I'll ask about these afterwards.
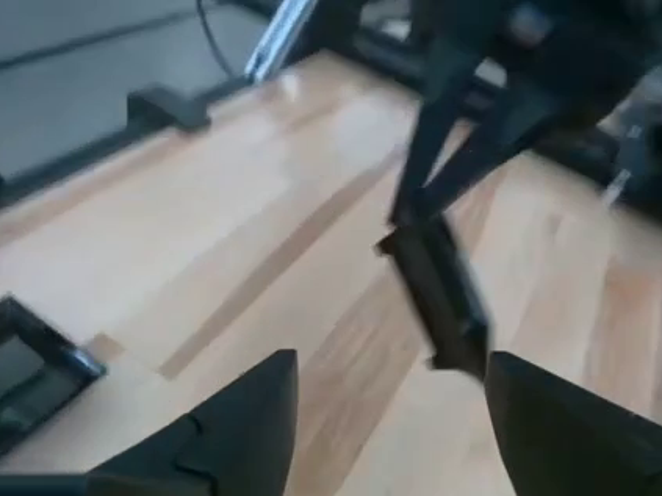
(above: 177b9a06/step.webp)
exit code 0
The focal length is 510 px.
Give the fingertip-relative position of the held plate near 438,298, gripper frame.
right: 0.6 in, up: 0.0 in and forward: 1.5 in

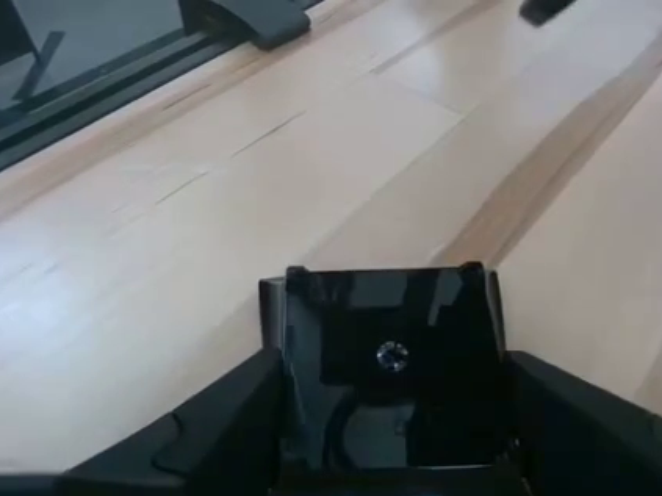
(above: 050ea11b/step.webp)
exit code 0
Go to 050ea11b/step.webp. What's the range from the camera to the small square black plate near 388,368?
about 4.2 in

